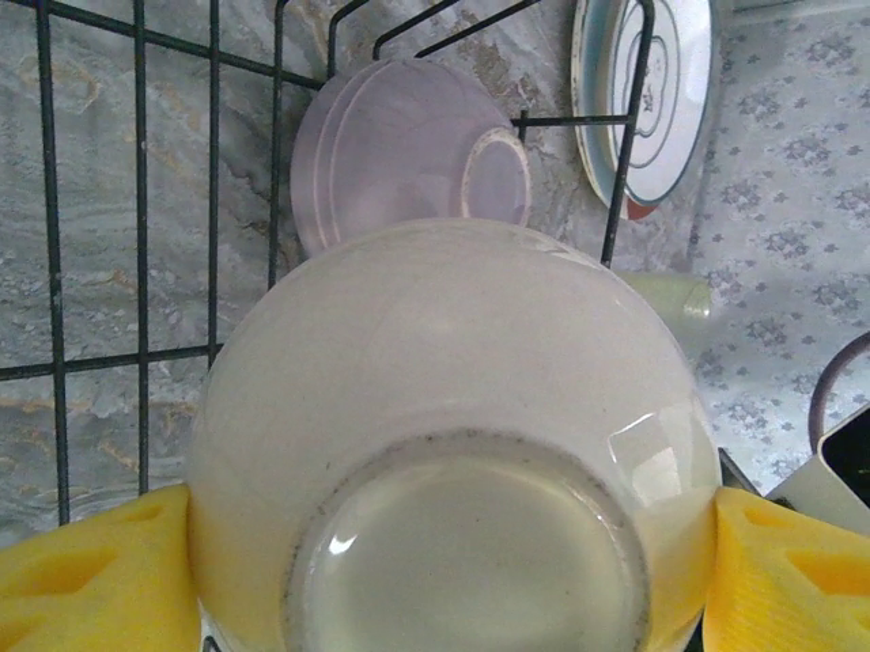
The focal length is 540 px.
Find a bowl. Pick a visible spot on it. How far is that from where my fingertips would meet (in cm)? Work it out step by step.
Where the fingertips would meet: pixel (449, 527), depth ≈ 9.3 cm
Bowl: pixel (454, 454), depth ≈ 6.7 cm
Forward = object depth - fingertip depth = 6.7 - 9.3 = -2.6 cm
Right of the fingertips ≈ 0.0 cm
Down from the fingertips ≈ -1.9 cm
Total distance = sqrt(forward^2 + right^2 + down^2) = sqrt((-2.6)^2 + 0.0^2 + (-1.9)^2) = 3.2 cm
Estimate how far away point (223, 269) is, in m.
0.232
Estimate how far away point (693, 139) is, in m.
0.508
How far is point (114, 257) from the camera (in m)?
0.200
